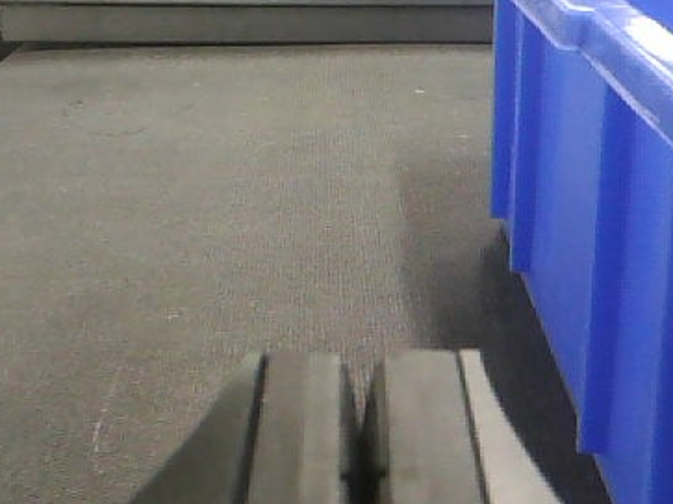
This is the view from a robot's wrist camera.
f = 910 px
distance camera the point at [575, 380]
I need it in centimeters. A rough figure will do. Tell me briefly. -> Estimated at 37 centimeters.
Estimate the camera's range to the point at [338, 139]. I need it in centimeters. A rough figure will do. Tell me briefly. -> It's about 67 centimeters away.
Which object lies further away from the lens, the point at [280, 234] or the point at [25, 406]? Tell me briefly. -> The more distant is the point at [280, 234].
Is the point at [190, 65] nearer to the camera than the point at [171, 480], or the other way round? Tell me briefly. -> The point at [171, 480] is closest.
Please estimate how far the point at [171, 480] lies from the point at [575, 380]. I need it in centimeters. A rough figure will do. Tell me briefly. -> Approximately 31 centimeters.
